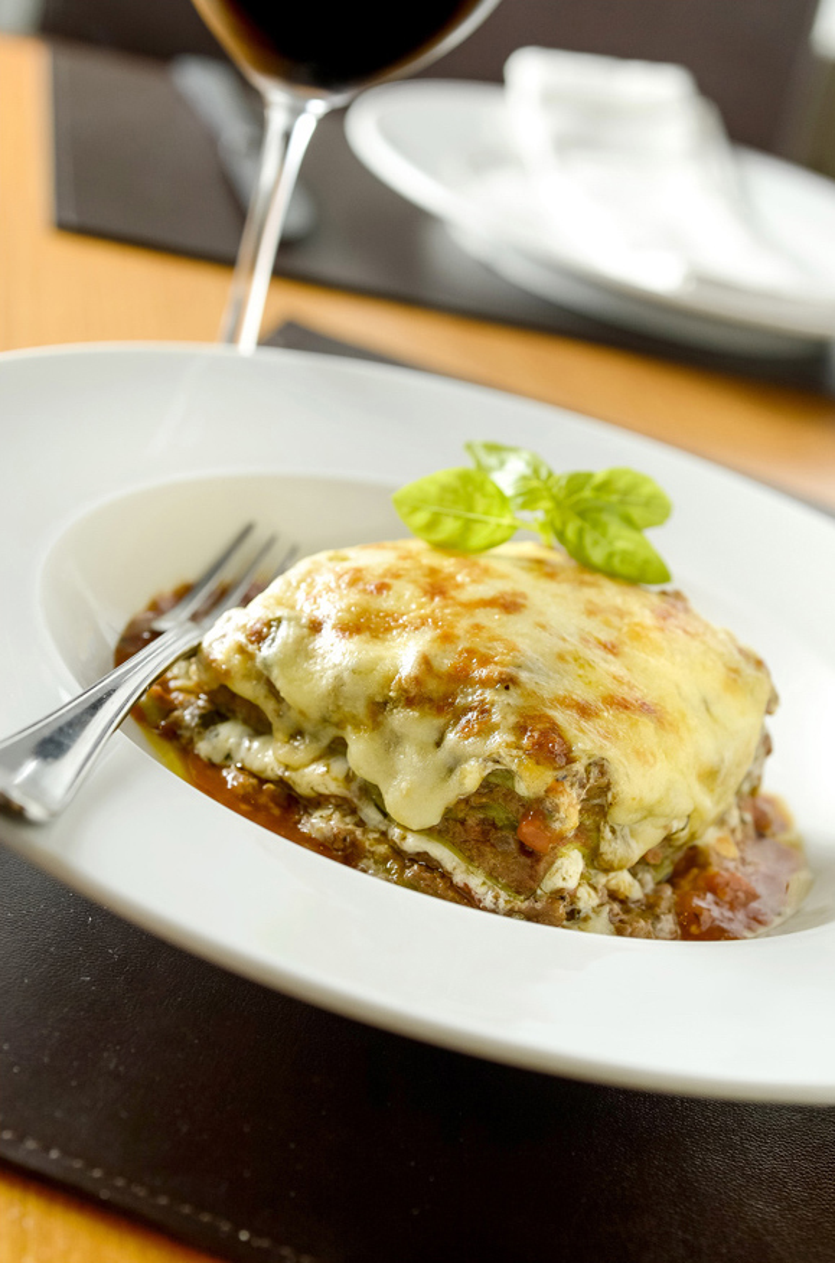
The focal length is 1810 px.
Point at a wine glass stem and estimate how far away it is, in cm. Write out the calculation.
Position in the image: (267, 216)
Edge pixels: (238, 349), (296, 101)
Size in pixels = √((296 − 238)² + (349 − 101)²) = 255 px
Real size ≈ 6.5 cm
Distance = focal length × real size ÷ size in pixels = 1810 × 6.5 ÷ 255 = 46.1 cm
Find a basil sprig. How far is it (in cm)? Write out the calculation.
Position in the image: (541, 509)
Edge pixels: (397, 492), (665, 521)
Size in pixels = √((665 − 397)² + (521 − 492)²) = 270 px
Real size ≈ 5.8 cm
Distance = focal length × real size ÷ size in pixels = 1810 × 5.8 ÷ 270 = 38.9 cm
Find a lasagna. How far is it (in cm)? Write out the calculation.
Position in the image: (498, 736)
Edge pixels: (129, 637), (786, 816)
Size in pixels = √((786 − 129)² + (816 − 637)²) = 681 px
Real size ≈ 13.3 cm
Distance = focal length × real size ÷ size in pixels = 1810 × 13.3 ÷ 681 = 35.3 cm
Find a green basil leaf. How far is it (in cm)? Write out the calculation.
Position in the image: (457, 511)
Edge pixels: (392, 498), (522, 524)
Size in pixels = √((522 − 392)² + (524 − 498)²) = 133 px
Real size ≈ 2.8 cm
Distance = focal length × real size ÷ size in pixels = 1810 × 2.8 ÷ 133 = 38.1 cm
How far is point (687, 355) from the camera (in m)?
0.644
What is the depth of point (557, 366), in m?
0.611
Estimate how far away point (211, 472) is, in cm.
42.9
